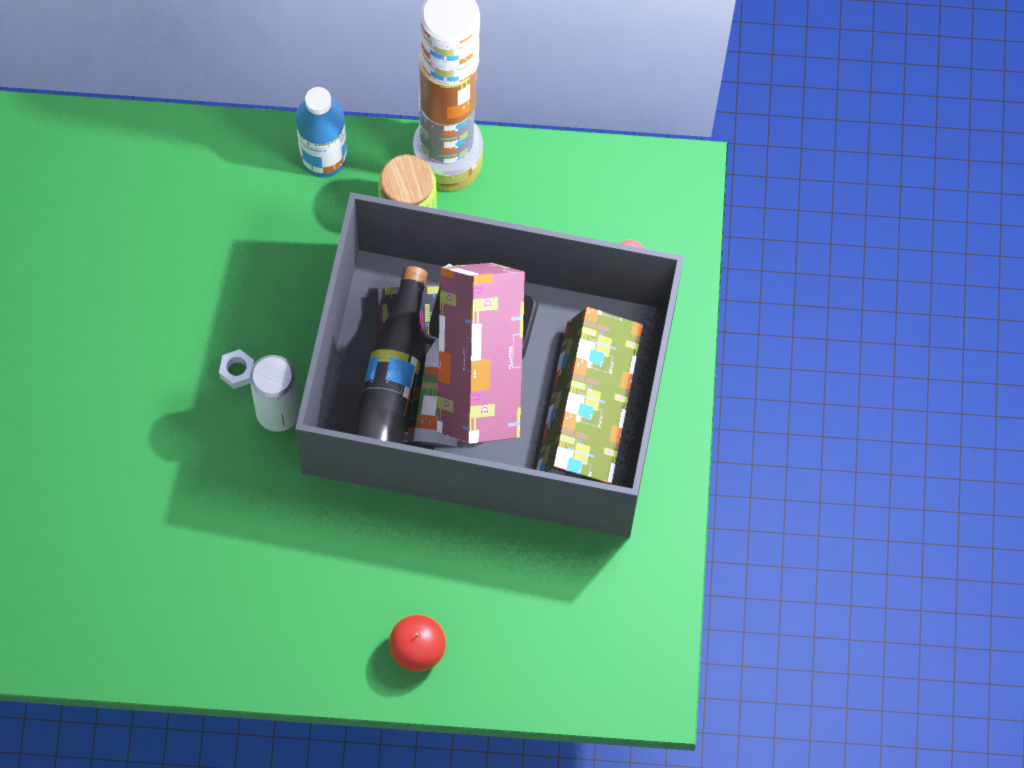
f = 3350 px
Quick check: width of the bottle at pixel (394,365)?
Approx. 6 centimetres.
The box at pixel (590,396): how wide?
Approx. 9 centimetres.
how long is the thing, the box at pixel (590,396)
Approx. 21 centimetres.
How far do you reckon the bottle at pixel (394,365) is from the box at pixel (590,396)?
Approx. 23 centimetres.
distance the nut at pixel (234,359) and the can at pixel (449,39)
Approx. 55 centimetres.
